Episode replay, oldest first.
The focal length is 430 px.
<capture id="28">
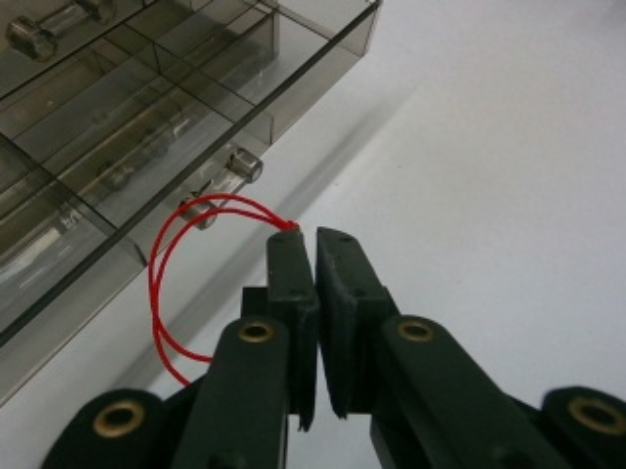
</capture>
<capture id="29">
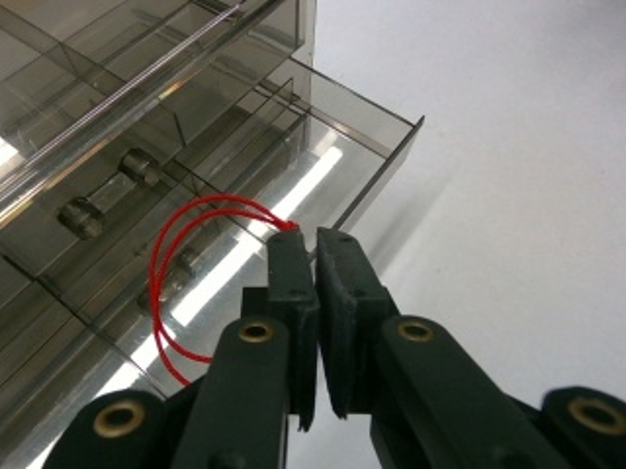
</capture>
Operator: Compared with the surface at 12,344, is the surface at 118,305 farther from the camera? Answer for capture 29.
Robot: yep
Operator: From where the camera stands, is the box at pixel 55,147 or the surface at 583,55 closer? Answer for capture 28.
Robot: The box at pixel 55,147, I think.
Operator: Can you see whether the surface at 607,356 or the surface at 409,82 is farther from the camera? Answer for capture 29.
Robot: The surface at 409,82 is further.
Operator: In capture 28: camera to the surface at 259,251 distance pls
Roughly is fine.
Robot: It's 194 mm away.
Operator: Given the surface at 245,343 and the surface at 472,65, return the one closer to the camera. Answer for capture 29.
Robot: Closer: the surface at 245,343
